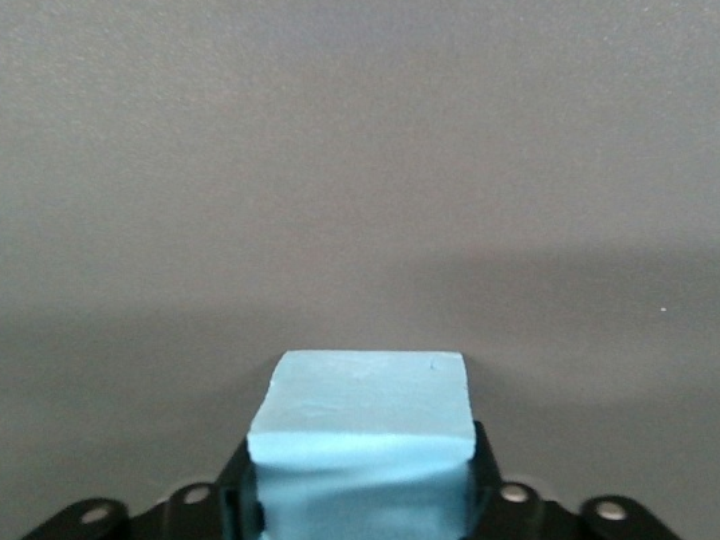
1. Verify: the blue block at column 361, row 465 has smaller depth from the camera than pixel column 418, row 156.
Yes
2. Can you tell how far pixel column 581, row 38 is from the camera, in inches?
6 inches
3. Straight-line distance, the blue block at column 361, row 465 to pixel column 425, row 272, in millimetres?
71 millimetres
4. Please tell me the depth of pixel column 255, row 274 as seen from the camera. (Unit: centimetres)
18 centimetres
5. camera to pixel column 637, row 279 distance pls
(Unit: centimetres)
18 centimetres
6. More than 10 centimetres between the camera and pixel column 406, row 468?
Yes
